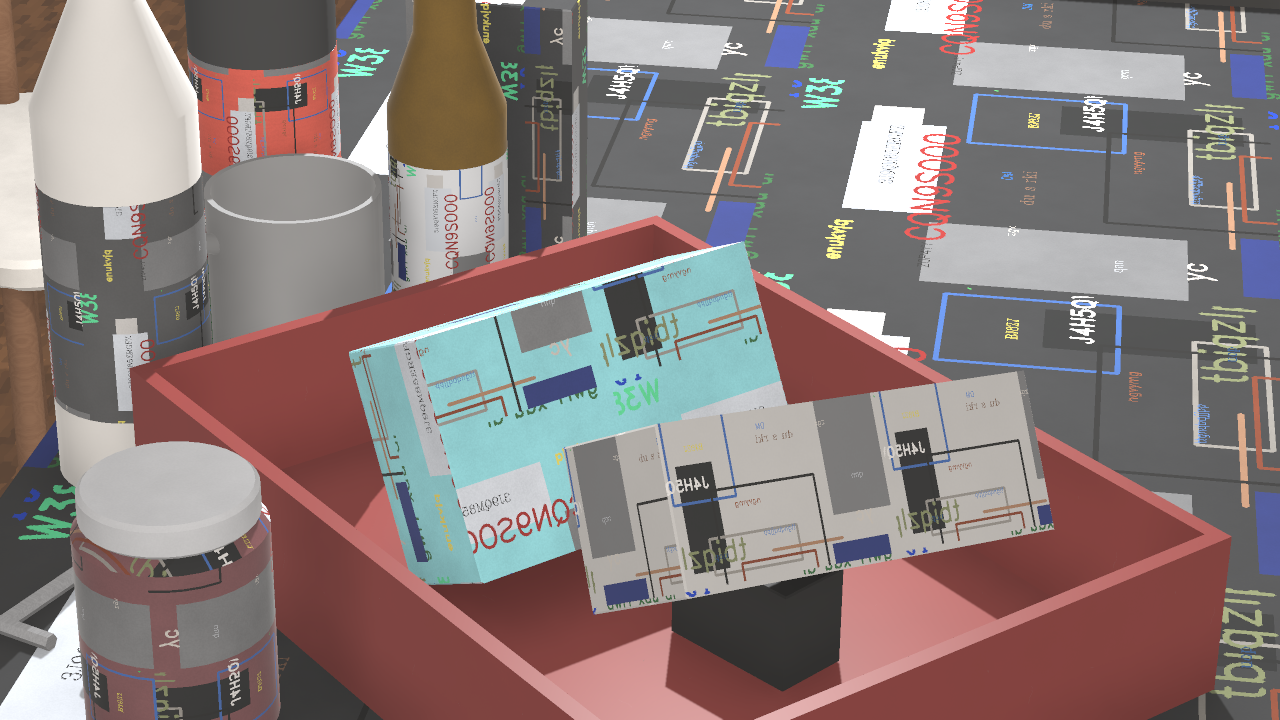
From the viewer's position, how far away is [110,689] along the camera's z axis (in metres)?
1.184

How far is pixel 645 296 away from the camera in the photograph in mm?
1326

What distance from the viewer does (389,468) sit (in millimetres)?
1313

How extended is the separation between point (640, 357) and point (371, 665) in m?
0.193

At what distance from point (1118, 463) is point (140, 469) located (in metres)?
0.500

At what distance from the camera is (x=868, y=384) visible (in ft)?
4.566

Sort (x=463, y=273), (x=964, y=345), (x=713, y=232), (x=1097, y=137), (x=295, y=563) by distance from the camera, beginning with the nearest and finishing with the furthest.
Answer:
(x=295, y=563) < (x=463, y=273) < (x=964, y=345) < (x=713, y=232) < (x=1097, y=137)

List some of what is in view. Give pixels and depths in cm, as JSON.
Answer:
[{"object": "box", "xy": [805, 489], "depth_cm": 117.3}]

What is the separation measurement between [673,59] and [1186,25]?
0.353 m

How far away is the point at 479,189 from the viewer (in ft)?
4.832

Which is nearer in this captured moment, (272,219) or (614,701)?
(614,701)

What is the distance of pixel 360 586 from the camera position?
121.9cm

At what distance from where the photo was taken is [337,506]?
4.554 feet

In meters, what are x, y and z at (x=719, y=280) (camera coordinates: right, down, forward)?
(0.036, -0.036, 1.348)

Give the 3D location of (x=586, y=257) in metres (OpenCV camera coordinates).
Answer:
(-0.027, -0.051, 1.486)

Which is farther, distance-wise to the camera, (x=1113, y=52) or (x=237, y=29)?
(x=1113, y=52)

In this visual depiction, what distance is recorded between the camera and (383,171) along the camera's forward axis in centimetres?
175.3

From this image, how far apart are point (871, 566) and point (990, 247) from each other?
368mm
